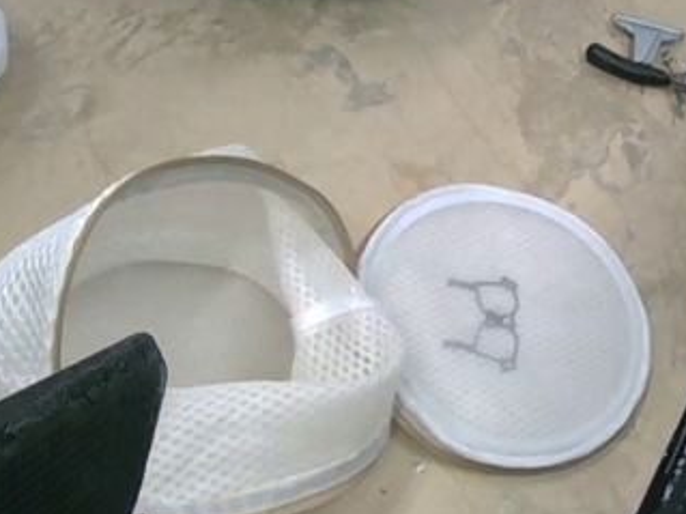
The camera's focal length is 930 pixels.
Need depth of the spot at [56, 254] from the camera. The depth is 326 millimetres.
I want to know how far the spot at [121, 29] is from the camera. About 554 millimetres.
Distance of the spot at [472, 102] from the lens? Roughly 561 millimetres from the viewpoint.
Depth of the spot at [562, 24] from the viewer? Around 612 millimetres.
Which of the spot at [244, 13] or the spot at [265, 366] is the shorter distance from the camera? The spot at [265, 366] is nearer.
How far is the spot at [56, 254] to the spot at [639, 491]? That's roughly 283 millimetres.
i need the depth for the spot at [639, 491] Around 435 millimetres.
